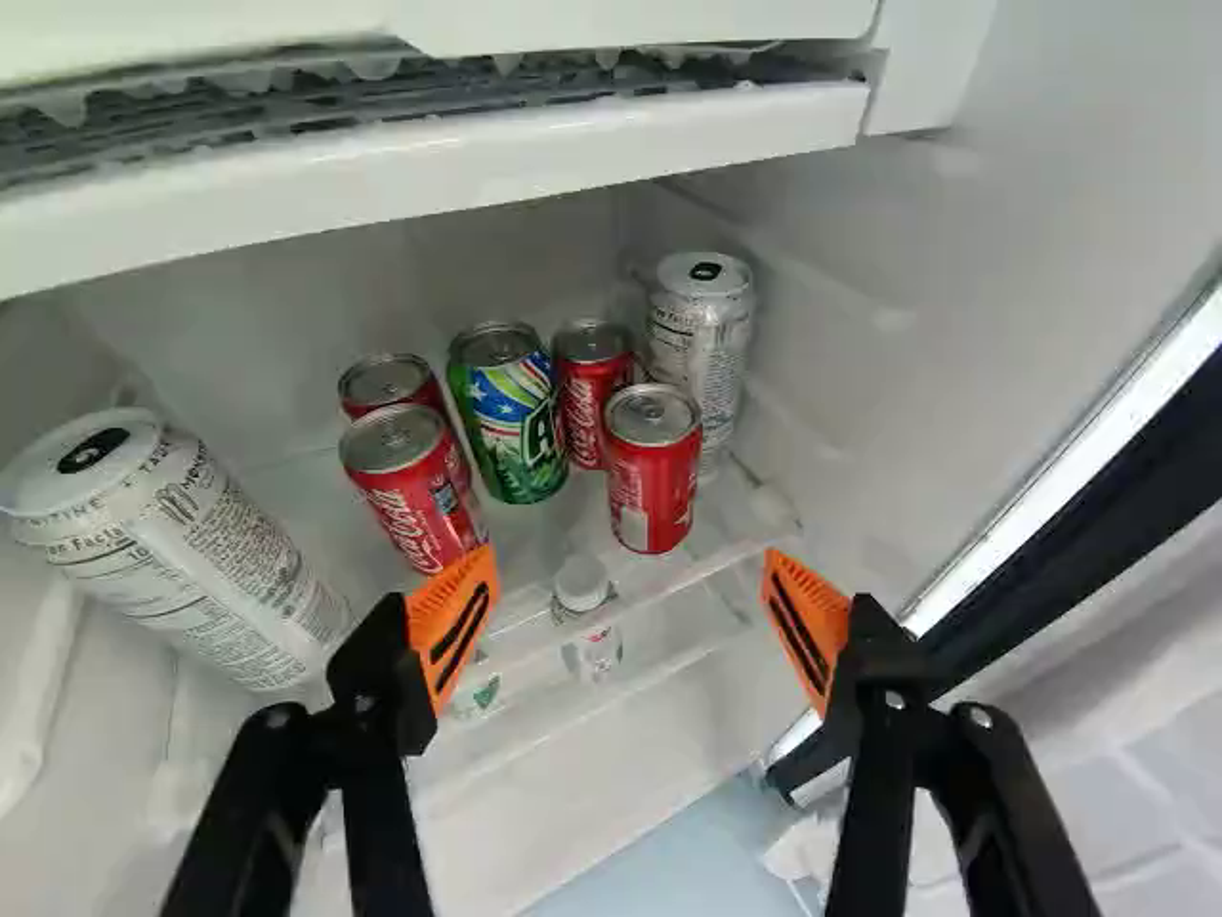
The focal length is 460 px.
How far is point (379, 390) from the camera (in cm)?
27.0
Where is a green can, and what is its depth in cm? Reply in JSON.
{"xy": [506, 421], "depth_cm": 27.3}
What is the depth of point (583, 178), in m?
0.120
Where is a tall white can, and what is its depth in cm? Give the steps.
Position in the image: (701, 352)
Edges: (647, 347), (745, 360)
Size in the image = sqrt((745 - 647)^2 + (360 - 347)^2) = 99 px
True size: about 6.0 cm
Depth = focal length * true size / size in the image = 460 * 6.0 / 99 = 27.9 cm
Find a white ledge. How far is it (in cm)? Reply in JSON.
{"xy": [442, 176], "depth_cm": 10.6}
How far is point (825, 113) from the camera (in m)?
0.137
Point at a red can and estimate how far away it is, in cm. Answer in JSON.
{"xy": [653, 478], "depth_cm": 25.5}
